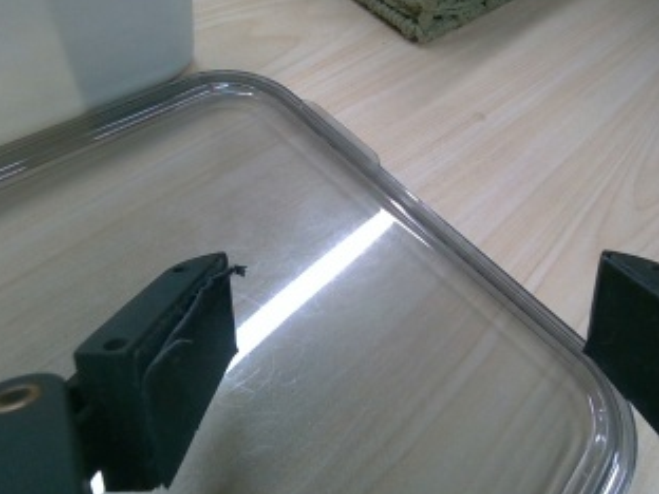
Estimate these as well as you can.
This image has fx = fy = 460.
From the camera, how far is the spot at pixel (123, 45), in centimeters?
Depth: 16.0 centimeters.
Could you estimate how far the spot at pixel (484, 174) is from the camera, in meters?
Its depth is about 0.190 meters.
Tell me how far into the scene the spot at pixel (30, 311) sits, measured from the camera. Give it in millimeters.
I'd estimate 133 millimeters.
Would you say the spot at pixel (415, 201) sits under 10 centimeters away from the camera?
No
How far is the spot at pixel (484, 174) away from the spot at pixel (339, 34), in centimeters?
About 10.2 centimeters.
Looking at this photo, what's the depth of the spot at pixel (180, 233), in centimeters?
Somewhere near 15.3 centimeters.
